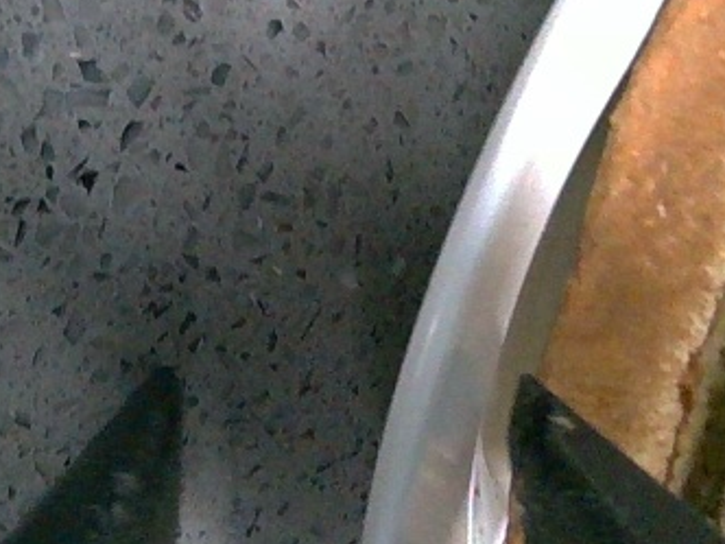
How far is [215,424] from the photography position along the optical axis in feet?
0.34

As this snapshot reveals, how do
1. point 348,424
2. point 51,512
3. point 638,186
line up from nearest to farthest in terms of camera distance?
point 51,512, point 638,186, point 348,424

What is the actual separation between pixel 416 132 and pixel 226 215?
0.091 feet

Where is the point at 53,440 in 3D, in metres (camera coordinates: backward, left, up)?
(-0.090, 0.033, -0.018)

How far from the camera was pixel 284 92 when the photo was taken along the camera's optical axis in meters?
0.10

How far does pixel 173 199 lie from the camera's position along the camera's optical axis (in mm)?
91

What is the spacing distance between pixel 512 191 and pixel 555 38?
15 millimetres

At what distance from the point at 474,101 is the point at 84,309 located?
5.6 cm

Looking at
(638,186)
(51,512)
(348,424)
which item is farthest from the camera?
(348,424)

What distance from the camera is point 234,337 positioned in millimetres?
101

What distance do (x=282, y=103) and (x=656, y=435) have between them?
0.178 feet

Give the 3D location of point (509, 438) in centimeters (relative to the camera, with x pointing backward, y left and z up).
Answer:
(-10.5, -1.7, -1.9)

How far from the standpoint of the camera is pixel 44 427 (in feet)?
0.29

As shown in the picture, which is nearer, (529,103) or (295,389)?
(529,103)

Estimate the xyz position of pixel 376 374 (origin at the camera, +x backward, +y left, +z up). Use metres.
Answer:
(-0.118, -0.002, -0.014)

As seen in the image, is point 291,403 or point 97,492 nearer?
point 97,492

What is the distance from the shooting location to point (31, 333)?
0.278 feet

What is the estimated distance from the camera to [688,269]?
9.5 centimetres

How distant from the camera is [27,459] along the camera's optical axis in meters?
0.09

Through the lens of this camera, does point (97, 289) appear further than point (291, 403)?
No

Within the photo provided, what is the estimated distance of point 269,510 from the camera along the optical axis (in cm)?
11.3

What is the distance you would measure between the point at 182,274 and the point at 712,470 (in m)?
0.06
